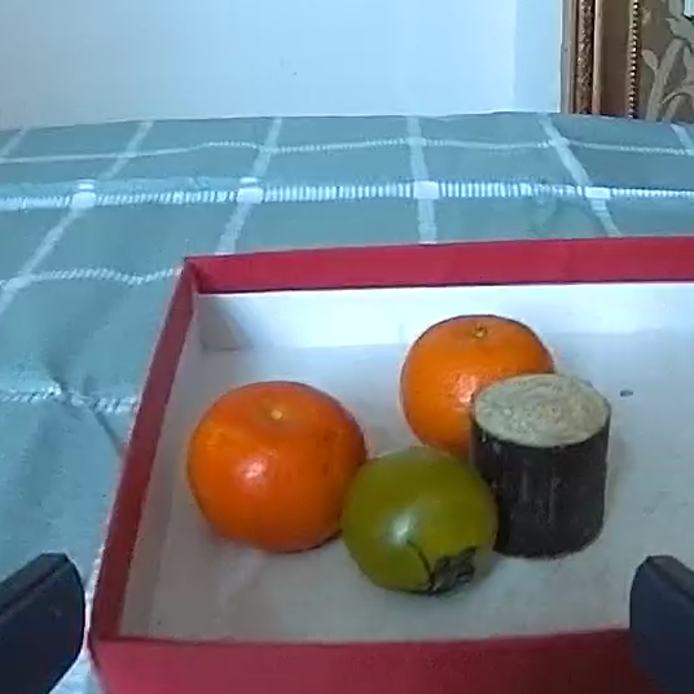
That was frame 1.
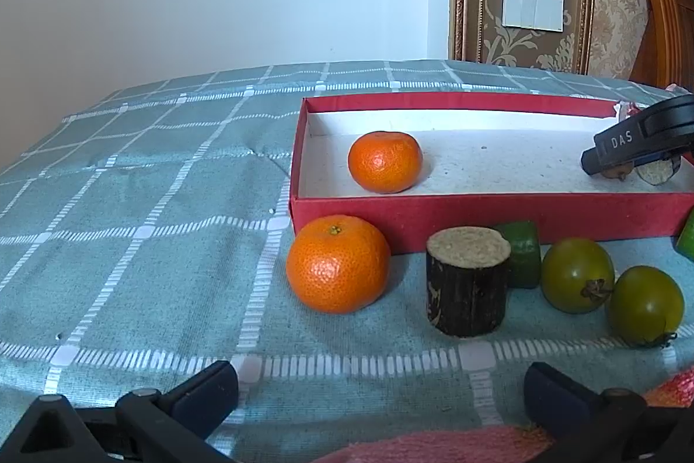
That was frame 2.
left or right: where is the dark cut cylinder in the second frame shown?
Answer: right
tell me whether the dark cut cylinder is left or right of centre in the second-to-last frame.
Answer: right
